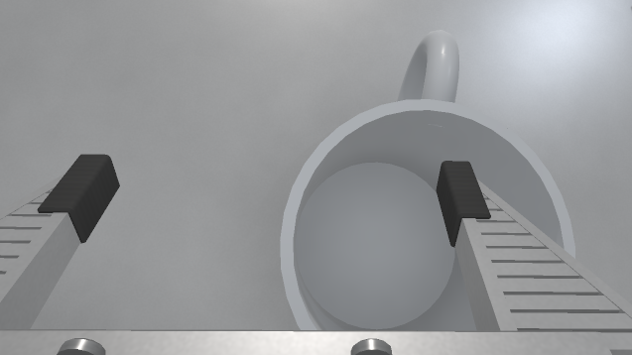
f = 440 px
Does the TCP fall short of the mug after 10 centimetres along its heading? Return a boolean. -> false
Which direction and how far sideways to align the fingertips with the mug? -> 3.6 centimetres right
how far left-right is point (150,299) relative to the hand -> 6.1 centimetres left
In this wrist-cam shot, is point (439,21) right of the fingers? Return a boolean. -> true
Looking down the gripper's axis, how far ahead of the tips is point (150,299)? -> 3.0 centimetres
